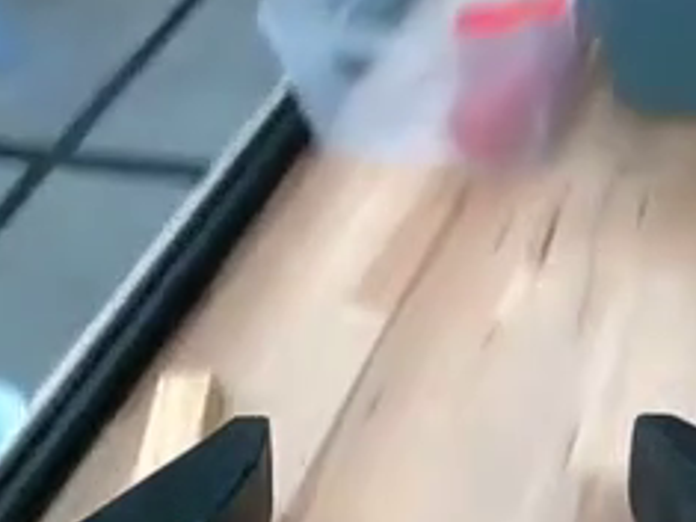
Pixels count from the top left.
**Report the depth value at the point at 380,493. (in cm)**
35.2 centimeters

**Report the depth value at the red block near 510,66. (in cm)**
43.0 centimeters

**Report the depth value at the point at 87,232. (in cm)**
200.6 centimeters

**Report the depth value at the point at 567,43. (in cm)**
45.6 centimeters

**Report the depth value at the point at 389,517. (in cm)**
34.4 centimeters

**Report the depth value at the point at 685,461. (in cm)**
9.0 centimeters

